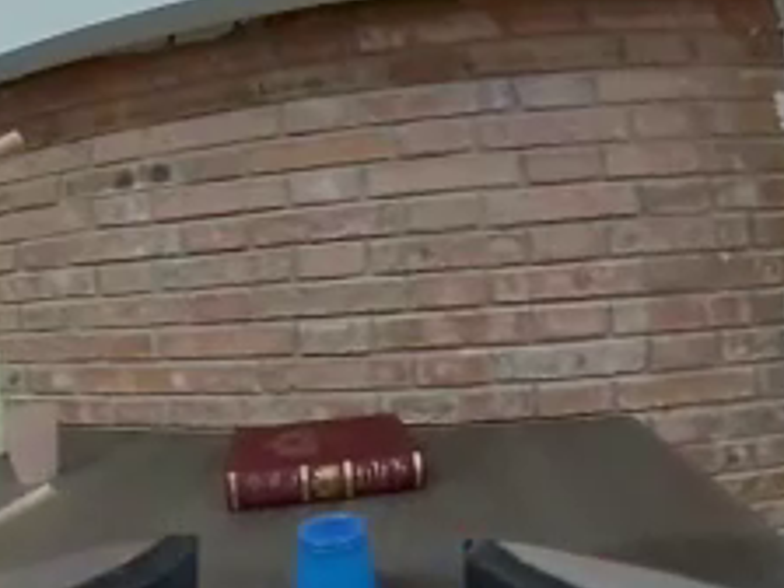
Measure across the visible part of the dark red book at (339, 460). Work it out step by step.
Real span ≈ 21.8 cm
Endpoints: (226, 472), (421, 452)
Apparent span = √((421 - 226)² + (472 - 452)²) = 196 px
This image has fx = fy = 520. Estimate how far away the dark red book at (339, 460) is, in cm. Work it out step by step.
Depth = focal length · real span / apparent span = 520 · 21.8 / 196 = 57.8 cm
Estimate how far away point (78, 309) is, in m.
0.917
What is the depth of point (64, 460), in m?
0.735
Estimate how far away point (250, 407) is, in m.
0.852
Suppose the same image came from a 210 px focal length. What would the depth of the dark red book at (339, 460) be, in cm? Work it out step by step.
Depth = focal length · real span / apparent span = 210 · 21.8 / 196 = 23.4 cm
